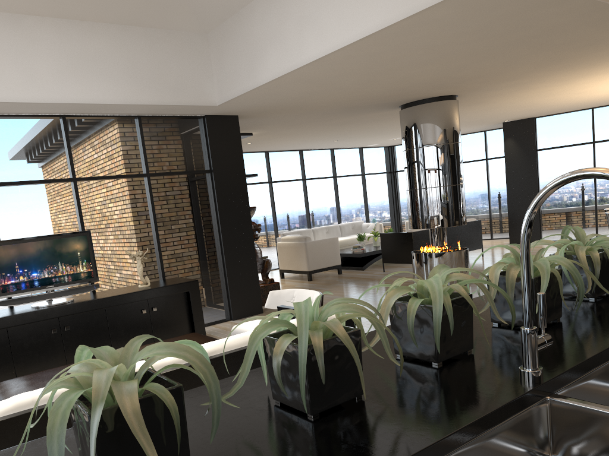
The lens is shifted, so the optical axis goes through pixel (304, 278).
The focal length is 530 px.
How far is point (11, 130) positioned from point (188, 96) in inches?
75.2

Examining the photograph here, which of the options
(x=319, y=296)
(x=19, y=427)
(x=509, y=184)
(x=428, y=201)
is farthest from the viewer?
(x=509, y=184)

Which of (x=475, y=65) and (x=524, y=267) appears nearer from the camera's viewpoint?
(x=524, y=267)

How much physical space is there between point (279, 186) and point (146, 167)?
243 inches

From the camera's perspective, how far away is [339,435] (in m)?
0.93

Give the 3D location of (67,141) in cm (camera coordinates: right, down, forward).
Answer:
(-264, -153, 586)

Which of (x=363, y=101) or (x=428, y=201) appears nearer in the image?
(x=363, y=101)

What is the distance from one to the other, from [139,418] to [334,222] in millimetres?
12799

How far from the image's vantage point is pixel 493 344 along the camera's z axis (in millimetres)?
1352

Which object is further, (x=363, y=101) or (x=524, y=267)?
(x=363, y=101)

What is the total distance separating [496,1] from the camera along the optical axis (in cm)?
373

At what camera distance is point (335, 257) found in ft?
33.7

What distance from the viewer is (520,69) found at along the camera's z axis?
20.3ft

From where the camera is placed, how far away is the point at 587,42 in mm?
5229

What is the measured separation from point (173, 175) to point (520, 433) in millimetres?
6226

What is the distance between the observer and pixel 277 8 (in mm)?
5029

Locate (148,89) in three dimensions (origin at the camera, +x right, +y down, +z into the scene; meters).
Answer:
(-1.71, -2.07, 5.77)

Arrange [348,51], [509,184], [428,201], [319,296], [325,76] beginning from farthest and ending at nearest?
[509,184], [428,201], [325,76], [348,51], [319,296]

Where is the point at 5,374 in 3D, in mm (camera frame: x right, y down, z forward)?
(-2869, 922, 5029)

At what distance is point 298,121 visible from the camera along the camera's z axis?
26.8 ft

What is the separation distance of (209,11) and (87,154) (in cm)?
210

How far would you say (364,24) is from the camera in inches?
165

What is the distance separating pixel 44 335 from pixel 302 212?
8280 millimetres
